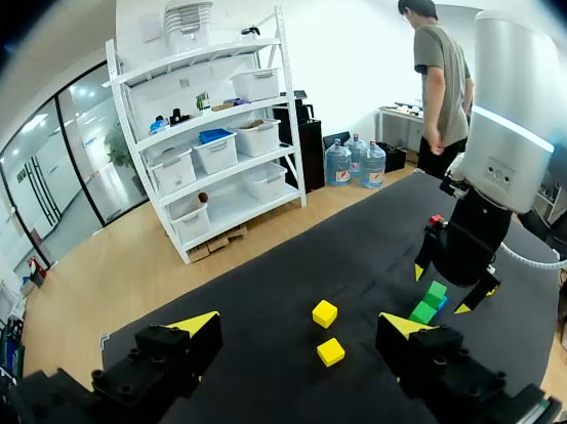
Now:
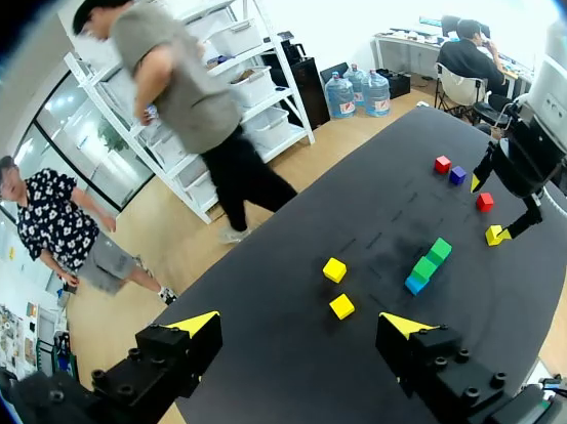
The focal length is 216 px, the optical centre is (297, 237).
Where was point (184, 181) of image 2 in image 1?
[172, 213]
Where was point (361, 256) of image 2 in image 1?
[353, 303]
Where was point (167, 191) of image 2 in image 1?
[154, 220]
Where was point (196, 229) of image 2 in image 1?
[173, 266]
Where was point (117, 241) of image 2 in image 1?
[94, 252]
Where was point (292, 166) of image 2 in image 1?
[280, 224]
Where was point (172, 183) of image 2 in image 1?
[161, 212]
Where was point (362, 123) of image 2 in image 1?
[354, 193]
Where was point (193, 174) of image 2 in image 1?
[183, 209]
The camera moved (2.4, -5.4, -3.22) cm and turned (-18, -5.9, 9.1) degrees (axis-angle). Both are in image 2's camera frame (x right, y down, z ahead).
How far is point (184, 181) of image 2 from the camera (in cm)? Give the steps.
Match in image 1: (172, 213)
Lens distortion: too large to triangulate
Depth by eye ≈ 140.0 cm
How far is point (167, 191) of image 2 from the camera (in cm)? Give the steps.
Match in image 1: (154, 220)
Lens distortion: too large to triangulate
Depth by eye ≈ 208.3 cm
